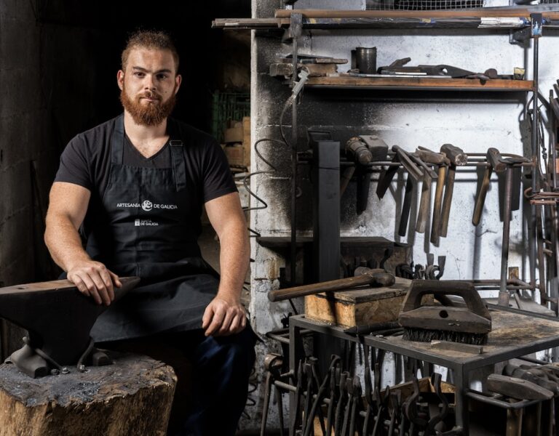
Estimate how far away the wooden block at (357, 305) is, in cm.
263.9
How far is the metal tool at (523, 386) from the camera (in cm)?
228.1
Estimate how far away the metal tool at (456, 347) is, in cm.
233.0
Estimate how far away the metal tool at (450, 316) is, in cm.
241.6
